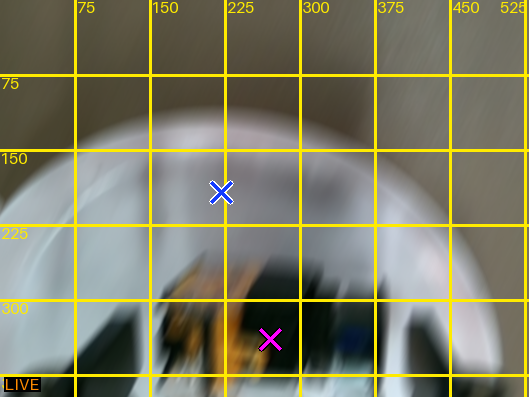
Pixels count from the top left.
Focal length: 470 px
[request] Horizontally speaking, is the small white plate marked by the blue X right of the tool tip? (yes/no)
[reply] no
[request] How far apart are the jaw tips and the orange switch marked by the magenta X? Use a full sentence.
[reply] The orange switch marked by the magenta X lies roughly 30 millimetres from the fingertips.
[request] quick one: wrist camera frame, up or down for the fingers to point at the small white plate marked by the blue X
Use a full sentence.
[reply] To face the small white plate marked by the blue X head-on, the arm should shift in its camera frame up.
